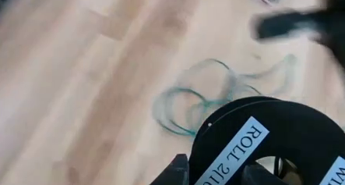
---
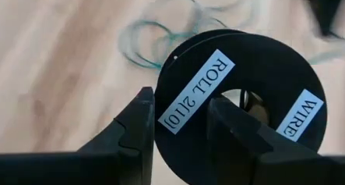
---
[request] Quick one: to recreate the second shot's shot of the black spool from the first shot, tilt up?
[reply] no
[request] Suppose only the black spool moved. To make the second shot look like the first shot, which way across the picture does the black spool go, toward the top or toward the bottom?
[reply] toward the bottom
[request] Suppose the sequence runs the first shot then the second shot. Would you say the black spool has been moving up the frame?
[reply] yes
